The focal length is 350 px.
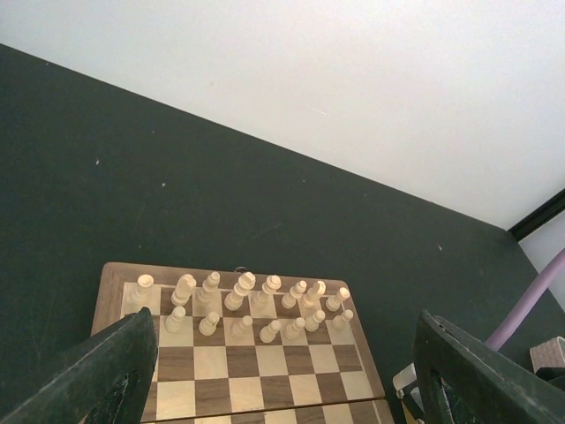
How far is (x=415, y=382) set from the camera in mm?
221

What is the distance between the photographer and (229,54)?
561mm

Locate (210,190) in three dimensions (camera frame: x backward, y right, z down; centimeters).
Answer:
(-49.6, -10.4, -3.5)

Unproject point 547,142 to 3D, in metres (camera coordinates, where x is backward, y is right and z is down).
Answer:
(-0.714, 0.552, -0.150)

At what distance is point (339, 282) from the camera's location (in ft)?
1.480

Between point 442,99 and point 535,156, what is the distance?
0.935ft

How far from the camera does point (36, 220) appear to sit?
0.355m

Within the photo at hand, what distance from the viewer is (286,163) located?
2.063ft

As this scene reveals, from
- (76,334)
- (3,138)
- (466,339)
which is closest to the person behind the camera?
(466,339)

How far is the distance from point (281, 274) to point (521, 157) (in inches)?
24.63

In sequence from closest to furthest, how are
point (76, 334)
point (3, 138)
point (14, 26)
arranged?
1. point (76, 334)
2. point (3, 138)
3. point (14, 26)

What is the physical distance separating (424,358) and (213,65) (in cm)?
58.1

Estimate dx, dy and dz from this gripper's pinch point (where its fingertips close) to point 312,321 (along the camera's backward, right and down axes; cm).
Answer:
(-28.0, 3.1, 8.4)

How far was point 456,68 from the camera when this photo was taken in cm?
59.4

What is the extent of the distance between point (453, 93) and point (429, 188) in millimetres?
231

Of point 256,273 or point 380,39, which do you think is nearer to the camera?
point 256,273

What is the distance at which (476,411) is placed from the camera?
67mm

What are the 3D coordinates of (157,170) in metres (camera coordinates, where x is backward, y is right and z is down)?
(-0.478, -0.174, -0.062)

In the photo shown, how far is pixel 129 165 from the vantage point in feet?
1.515

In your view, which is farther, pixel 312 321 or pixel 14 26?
pixel 14 26

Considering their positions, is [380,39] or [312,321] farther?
[380,39]

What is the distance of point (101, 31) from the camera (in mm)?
527

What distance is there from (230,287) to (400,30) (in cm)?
47.6

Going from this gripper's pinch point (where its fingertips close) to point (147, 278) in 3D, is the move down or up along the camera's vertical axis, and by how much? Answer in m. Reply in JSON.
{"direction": "down", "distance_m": 0.024}

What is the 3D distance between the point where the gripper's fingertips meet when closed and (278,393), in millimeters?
260

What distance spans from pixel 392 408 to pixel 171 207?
356 mm

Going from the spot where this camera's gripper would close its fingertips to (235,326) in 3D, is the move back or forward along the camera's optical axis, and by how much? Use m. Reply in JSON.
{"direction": "forward", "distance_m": 0.240}
